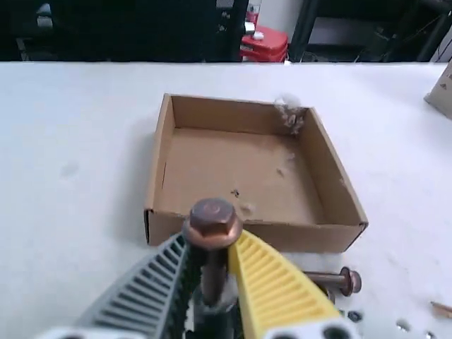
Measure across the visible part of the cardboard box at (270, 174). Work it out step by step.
Actual size ≈ 16.6 cm
Opposite edges: (151, 169), (348, 178)
Size in pixels = √((348 − 151)² + (178 − 169)²) = 197 px
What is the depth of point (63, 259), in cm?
22.3
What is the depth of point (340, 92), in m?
0.527
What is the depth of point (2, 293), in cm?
19.9
